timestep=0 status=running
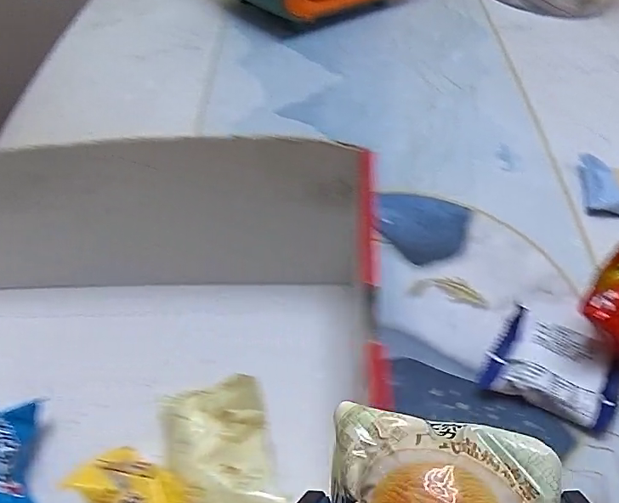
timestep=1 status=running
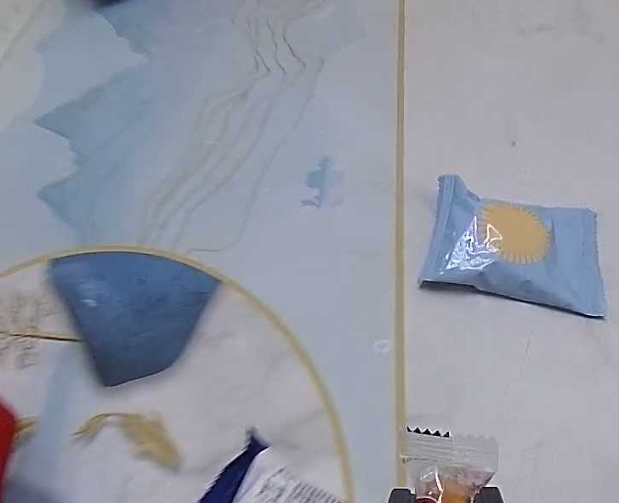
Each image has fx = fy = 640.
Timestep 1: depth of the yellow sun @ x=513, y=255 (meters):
0.279
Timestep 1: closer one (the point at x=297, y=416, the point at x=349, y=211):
point at x=297, y=416
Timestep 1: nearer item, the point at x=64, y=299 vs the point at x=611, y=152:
point at x=64, y=299
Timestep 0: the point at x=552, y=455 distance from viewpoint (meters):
0.129
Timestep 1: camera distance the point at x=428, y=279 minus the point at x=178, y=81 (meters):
-0.105
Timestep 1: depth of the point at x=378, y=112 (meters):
0.361
